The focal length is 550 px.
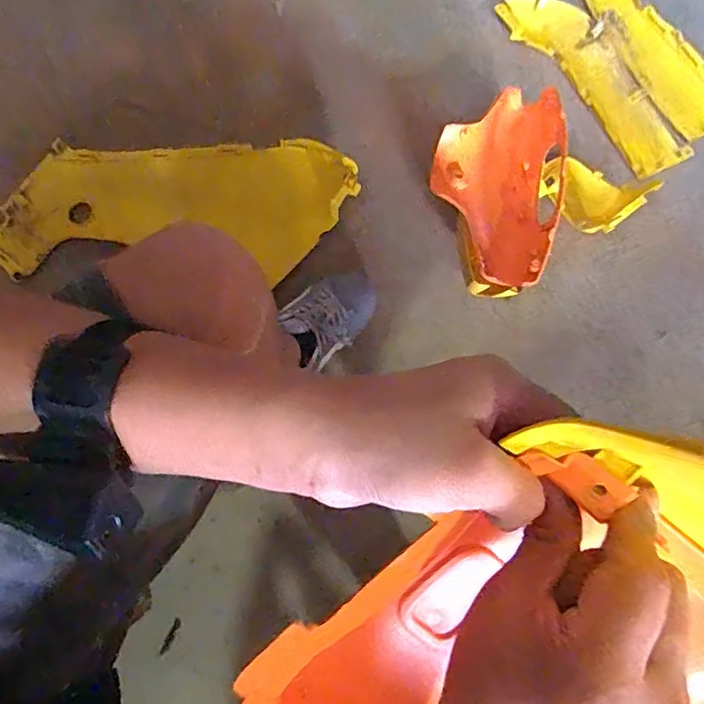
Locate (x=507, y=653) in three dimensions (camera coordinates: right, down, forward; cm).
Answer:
(6.1, 11.9, 22.0)

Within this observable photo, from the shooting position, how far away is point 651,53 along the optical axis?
0.960 meters

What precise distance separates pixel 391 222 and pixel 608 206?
1.160 feet

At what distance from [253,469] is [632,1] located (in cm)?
112.1

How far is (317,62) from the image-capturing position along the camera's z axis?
3.206 feet

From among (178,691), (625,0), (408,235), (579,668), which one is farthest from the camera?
(625,0)

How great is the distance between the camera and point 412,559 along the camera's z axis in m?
0.257

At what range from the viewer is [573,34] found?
38.73 inches

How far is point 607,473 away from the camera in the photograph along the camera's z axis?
0.230 meters

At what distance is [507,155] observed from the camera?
0.810m

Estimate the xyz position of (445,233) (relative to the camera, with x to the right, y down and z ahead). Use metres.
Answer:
(0.146, -0.185, 0.871)

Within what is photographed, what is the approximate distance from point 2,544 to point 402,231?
71.9 cm

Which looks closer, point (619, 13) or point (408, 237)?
point (408, 237)

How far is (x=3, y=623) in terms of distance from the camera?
1.029 feet

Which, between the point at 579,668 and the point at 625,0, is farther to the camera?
the point at 625,0

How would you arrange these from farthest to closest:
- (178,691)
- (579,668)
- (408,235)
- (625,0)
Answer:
(625,0), (408,235), (178,691), (579,668)

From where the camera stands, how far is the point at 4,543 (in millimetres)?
305

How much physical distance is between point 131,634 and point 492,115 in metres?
0.891

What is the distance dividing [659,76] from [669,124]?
0.285 feet

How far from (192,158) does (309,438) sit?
810mm

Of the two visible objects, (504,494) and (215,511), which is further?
(215,511)

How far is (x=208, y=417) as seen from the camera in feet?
0.753

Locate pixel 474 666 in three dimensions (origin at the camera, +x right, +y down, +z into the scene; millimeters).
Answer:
(51, 132, 233)
